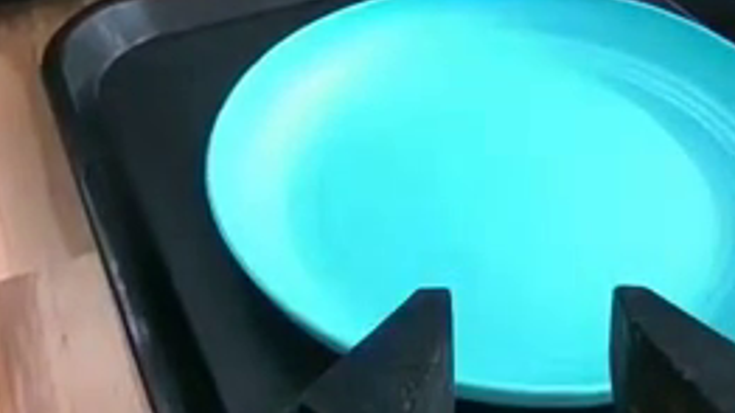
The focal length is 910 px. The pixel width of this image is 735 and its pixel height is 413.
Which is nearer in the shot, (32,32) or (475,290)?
(475,290)

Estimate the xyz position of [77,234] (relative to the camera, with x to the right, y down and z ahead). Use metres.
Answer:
(-0.118, 0.011, 0.388)

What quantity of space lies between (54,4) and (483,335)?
0.329 metres

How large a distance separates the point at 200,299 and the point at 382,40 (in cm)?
16.0

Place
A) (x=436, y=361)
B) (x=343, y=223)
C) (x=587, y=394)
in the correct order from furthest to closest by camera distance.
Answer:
(x=343, y=223), (x=587, y=394), (x=436, y=361)

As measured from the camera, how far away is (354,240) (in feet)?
1.219

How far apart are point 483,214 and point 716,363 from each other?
0.987 feet

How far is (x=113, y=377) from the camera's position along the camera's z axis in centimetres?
33.3

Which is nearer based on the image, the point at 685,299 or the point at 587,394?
the point at 587,394

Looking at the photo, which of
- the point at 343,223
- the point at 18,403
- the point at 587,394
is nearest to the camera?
the point at 587,394

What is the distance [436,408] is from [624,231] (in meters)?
0.310

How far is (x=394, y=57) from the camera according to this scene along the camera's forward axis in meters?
0.443

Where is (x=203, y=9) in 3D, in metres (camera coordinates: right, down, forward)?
(-0.087, -0.106, 0.500)

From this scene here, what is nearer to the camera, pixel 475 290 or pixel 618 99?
pixel 475 290

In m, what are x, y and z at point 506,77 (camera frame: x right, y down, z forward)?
(0.070, -0.064, 0.449)

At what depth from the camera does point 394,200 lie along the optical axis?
388 millimetres

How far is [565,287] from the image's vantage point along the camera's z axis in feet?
1.146

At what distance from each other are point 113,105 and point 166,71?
35mm

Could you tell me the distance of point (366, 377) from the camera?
80 millimetres

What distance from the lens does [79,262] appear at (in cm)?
37.6

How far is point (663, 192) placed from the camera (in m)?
0.388

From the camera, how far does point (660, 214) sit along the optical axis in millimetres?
378

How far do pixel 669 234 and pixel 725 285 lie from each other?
0.116ft
